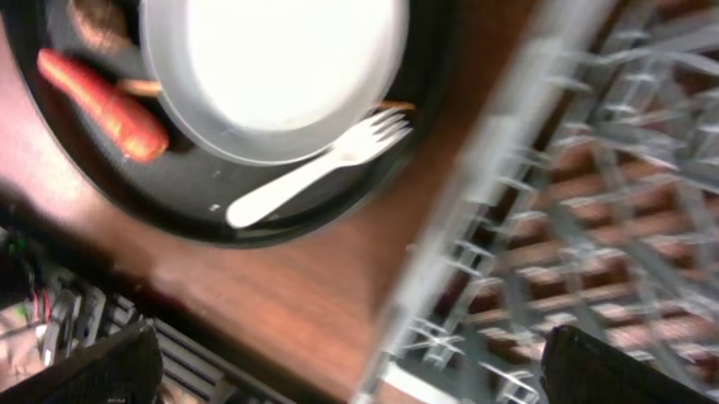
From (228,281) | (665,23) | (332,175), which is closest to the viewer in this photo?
(665,23)

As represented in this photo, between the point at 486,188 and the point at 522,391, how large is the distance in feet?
0.52

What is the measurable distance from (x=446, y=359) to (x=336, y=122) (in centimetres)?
18.2

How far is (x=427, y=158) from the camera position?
0.929ft

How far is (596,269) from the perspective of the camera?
0.26 metres

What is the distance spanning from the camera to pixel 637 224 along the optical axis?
25.0 centimetres

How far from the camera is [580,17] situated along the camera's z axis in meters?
0.20

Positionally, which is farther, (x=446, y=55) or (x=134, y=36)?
(x=134, y=36)

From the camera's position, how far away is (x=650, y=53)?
222 mm

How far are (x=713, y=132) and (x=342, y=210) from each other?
0.22 meters

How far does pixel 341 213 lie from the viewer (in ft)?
0.95

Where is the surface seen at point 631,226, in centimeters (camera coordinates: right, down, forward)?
(16.5, 1.5, 25.1)

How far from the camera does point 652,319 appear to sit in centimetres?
26.2

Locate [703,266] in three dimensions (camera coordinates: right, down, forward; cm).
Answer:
(20.5, 3.9, 24.7)

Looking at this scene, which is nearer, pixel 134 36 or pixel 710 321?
pixel 710 321

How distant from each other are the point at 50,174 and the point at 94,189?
0.05 meters

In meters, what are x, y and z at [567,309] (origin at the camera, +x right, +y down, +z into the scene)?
(0.138, 0.071, 0.274)

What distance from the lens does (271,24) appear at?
11.24 inches

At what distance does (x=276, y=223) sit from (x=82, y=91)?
0.605 feet

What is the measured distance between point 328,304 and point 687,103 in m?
0.27

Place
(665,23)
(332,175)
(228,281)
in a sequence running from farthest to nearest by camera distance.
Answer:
(228,281)
(332,175)
(665,23)

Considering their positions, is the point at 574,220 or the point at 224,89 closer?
the point at 574,220

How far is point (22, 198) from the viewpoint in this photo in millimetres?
389
